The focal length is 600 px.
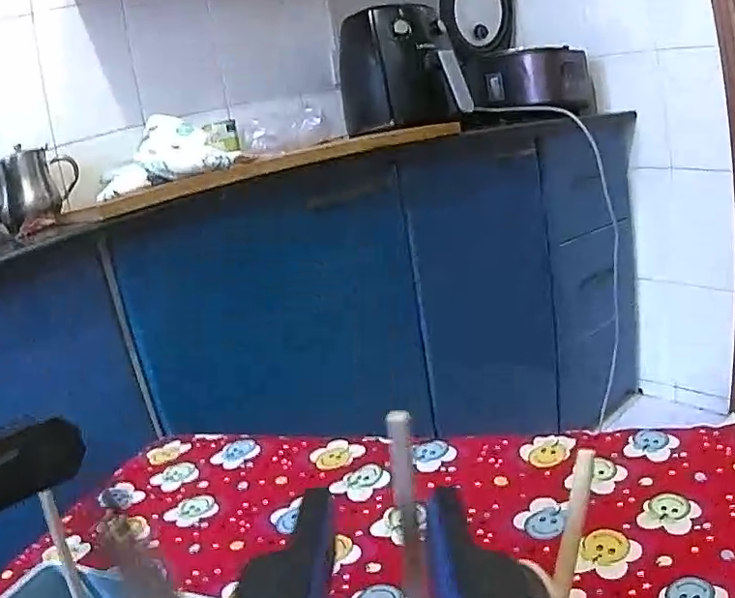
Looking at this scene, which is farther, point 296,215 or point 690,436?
point 296,215

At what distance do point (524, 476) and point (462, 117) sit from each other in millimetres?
916

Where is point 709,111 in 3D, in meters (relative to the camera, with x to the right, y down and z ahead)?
(0.787, -0.453, 1.169)

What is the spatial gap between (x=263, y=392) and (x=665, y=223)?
1093 mm

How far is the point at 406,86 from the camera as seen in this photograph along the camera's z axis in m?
1.147

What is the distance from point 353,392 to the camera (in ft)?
3.010

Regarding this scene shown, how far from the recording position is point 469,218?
103.5 cm

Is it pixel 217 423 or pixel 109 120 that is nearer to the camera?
pixel 217 423

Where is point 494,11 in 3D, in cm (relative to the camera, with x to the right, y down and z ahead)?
(33.5, -77.9, 143.8)

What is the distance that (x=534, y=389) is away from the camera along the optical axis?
4.029ft

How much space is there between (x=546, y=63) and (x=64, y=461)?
134.3 centimetres

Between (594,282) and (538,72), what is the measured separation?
1.659 feet

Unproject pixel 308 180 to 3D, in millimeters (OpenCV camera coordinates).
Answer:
(-83, -167, 820)

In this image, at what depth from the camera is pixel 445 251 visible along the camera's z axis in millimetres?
1008

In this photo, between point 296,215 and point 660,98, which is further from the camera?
point 660,98

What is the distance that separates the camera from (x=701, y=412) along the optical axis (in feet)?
4.572

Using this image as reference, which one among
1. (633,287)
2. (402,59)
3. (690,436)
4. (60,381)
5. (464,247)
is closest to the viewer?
(690,436)

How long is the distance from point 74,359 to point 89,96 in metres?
0.678

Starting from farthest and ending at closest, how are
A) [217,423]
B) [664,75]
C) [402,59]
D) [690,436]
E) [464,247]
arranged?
1. [664,75]
2. [402,59]
3. [464,247]
4. [217,423]
5. [690,436]

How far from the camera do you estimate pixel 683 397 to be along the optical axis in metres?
1.441

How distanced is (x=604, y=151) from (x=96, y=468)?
123.5 centimetres

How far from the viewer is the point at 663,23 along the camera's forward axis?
3.866 feet

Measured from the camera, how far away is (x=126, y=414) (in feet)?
2.285
